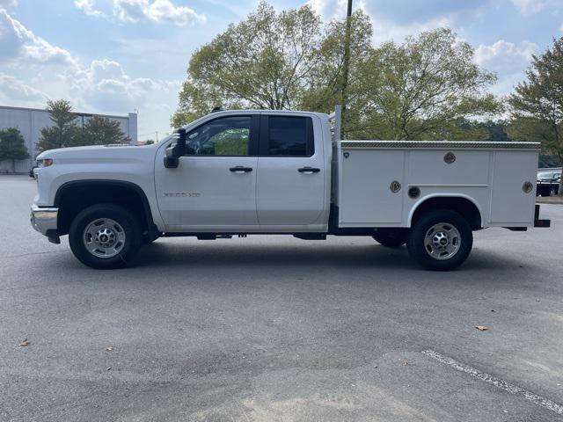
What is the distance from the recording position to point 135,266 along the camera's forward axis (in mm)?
6965

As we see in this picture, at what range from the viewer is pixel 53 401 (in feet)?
10.4

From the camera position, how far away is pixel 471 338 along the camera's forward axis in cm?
437

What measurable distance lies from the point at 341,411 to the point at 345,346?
3.50ft

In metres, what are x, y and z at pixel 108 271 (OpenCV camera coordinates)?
(-2.37, 0.83, 6.66)

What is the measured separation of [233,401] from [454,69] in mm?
26271

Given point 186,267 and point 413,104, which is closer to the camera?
point 186,267

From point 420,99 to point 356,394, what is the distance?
2526 cm

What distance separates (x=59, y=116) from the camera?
209ft

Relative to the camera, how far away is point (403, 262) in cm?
764

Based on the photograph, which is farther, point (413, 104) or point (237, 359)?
point (413, 104)

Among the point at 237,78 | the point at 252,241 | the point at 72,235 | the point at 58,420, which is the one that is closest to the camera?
the point at 58,420

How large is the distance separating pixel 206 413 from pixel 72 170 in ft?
14.6

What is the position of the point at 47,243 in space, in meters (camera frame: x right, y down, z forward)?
(-4.33, 0.59, 8.97)

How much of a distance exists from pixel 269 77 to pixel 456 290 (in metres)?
18.3

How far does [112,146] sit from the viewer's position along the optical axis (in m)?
6.69

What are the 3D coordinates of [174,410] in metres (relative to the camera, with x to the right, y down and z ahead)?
(-0.68, 1.26, 3.08)

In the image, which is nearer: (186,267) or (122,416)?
(122,416)

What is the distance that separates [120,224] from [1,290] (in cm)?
161

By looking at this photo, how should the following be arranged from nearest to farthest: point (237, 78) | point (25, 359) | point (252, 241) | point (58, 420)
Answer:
point (58, 420) → point (25, 359) → point (252, 241) → point (237, 78)

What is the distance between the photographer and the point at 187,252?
26.8ft

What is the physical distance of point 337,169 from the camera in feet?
22.1

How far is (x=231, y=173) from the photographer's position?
6.55 meters
